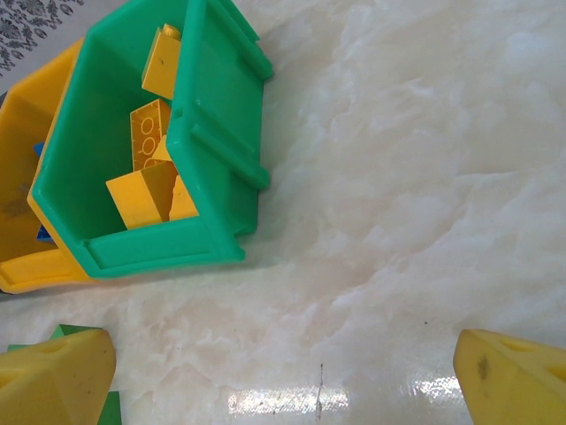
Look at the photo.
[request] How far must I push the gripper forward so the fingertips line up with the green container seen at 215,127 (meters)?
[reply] 0.106 m along the approach axis.
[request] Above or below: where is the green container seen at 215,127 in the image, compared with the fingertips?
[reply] The green container seen at 215,127 appears above the fingertips in the image.
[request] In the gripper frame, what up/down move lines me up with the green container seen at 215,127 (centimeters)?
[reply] Go 3.7 cm up.
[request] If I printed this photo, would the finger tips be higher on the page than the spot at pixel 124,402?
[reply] Yes.
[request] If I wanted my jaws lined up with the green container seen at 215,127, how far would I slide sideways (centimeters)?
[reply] I'd say 3.4 cm left.
